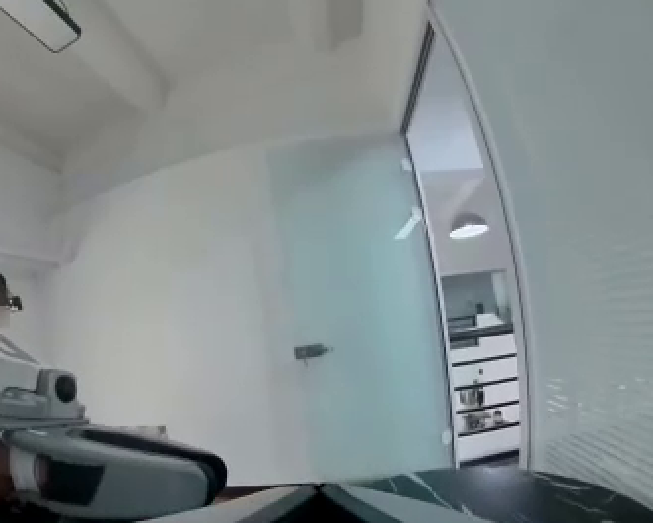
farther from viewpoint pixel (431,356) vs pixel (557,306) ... Pixel (431,356).
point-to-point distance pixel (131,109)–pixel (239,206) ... 1.74 meters.
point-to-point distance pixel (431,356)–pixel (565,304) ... 1.26 meters.
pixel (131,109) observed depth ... 2.57 meters.
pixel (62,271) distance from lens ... 2.22 meters.
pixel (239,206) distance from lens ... 2.14 meters.
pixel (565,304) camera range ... 0.65 meters.
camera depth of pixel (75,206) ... 2.37 meters.
